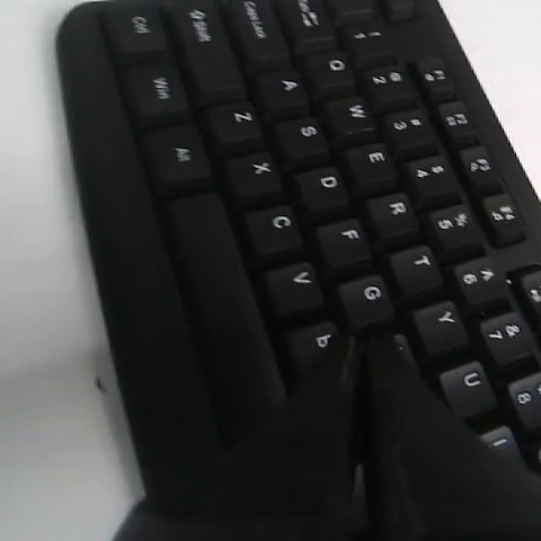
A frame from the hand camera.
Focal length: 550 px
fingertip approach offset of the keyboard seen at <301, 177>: 71mm
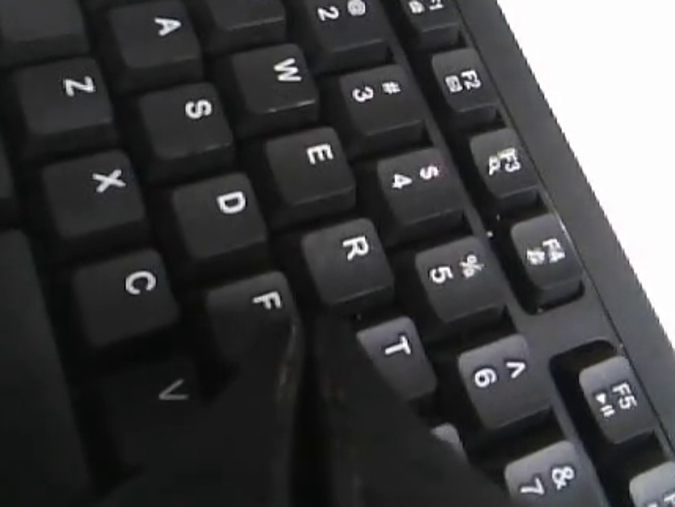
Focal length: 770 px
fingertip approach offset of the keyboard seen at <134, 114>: 36mm
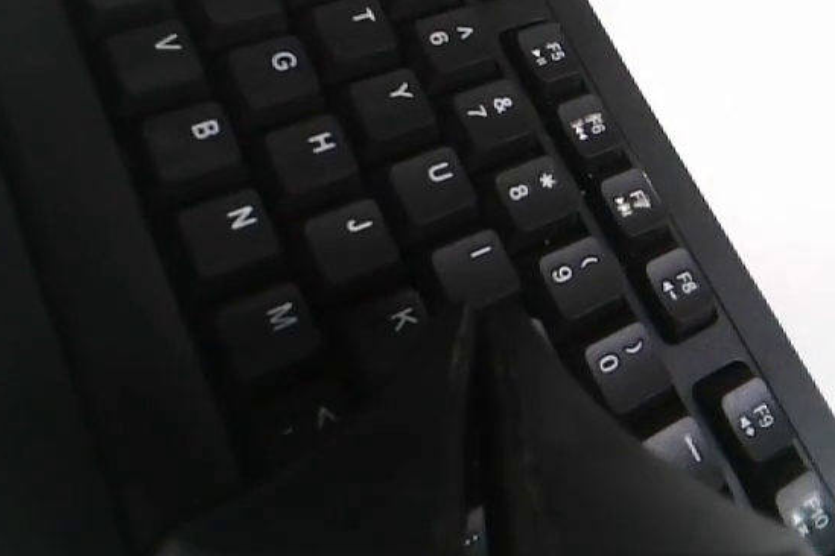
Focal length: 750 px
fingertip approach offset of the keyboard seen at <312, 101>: 45mm
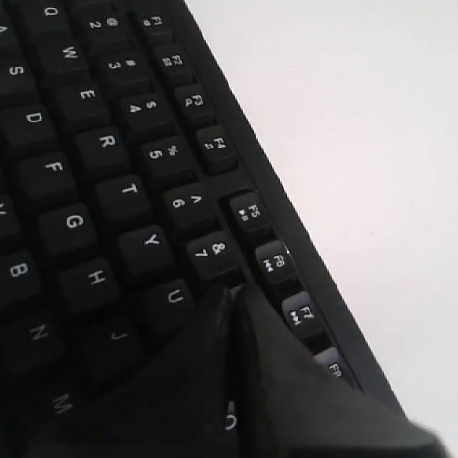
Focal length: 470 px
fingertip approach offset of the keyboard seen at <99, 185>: 45mm
